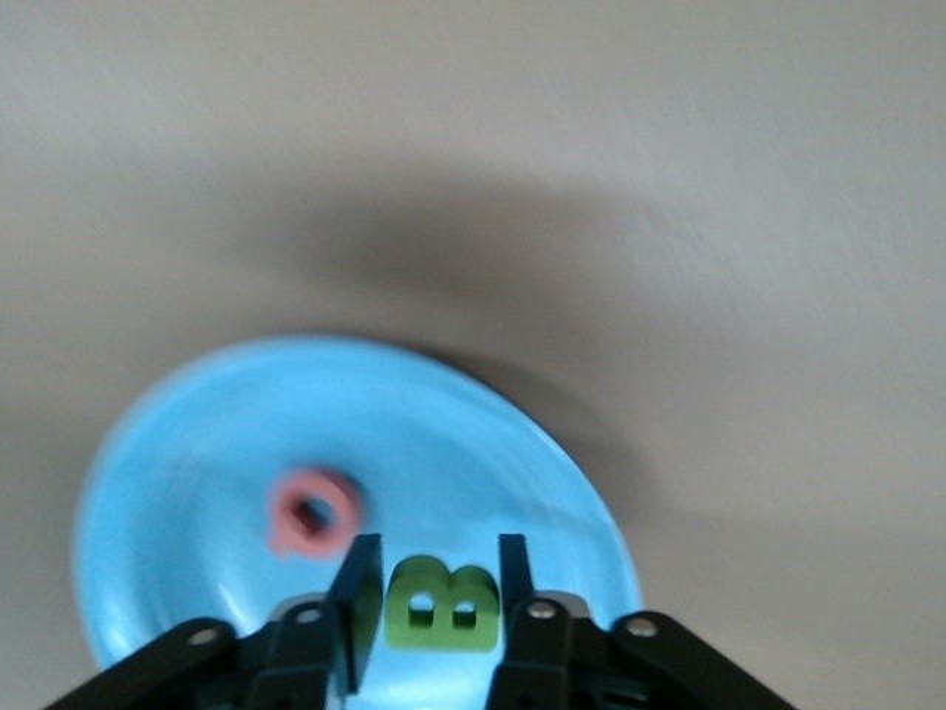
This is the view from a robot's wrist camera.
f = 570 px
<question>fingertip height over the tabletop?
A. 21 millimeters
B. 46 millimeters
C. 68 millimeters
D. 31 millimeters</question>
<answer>B.</answer>
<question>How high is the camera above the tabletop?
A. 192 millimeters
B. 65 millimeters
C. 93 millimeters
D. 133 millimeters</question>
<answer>A.</answer>
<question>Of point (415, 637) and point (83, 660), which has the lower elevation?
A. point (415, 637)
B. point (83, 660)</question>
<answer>B.</answer>
